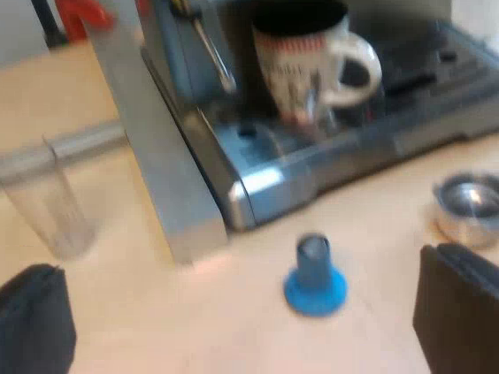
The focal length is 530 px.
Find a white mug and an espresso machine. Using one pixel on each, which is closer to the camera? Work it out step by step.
White mug: pixel (304, 41), depth ≈ 42.8 cm
Espresso machine: pixel (264, 166), depth ≈ 47.5 cm
Compare the depths: 42.8 < 47.5
Closer to the camera: white mug
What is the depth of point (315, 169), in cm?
47.4
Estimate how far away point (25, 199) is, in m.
0.429
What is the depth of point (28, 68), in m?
0.759
